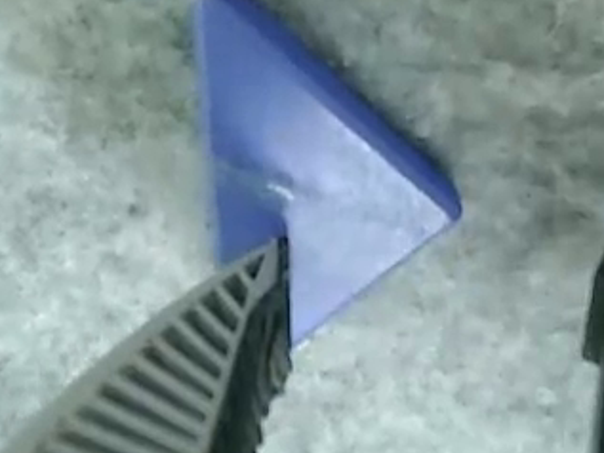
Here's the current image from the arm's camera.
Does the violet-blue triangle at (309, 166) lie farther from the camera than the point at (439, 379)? no
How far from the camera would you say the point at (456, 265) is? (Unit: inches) Depth: 4.9 in.
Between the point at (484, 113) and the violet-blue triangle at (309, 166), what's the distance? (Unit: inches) 0.9 in
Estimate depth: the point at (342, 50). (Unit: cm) It's roughly 10.4 cm from the lens.
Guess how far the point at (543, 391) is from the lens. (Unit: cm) The depth is 14.1 cm.
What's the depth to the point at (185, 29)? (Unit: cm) Its depth is about 10.2 cm.
